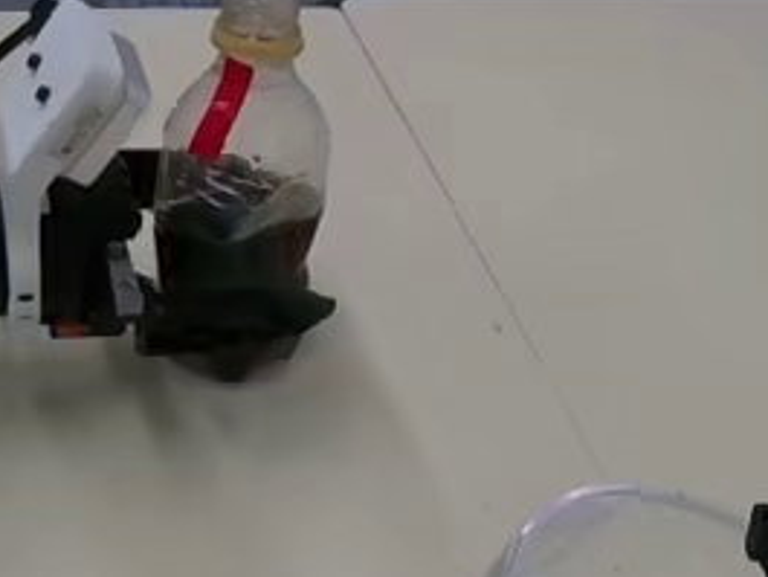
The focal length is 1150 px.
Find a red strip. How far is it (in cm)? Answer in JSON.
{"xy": [233, 82], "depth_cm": 39.8}
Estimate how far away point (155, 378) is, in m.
0.483
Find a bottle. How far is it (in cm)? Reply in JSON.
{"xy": [241, 201], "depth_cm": 41.8}
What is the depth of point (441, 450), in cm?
47.0
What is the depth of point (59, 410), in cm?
46.6
